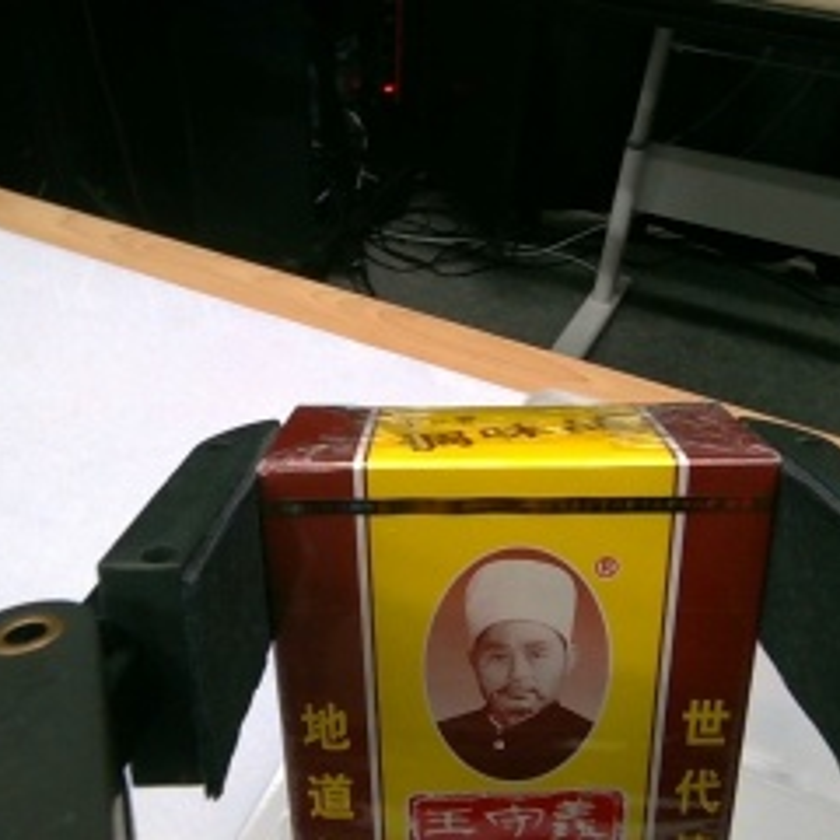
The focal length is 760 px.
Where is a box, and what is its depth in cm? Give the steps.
Position in the image: (519, 551)
Edge pixels: (274, 621), (757, 621)
Apparent span = 757 - 274 = 483 px
True span ≈ 5.5 cm
Distance = focal length * true span / apparent span = 760 * 5.5 / 483 = 8.7 cm
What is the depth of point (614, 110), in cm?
184.0
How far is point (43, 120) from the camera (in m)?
1.232
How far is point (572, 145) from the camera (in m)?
1.925
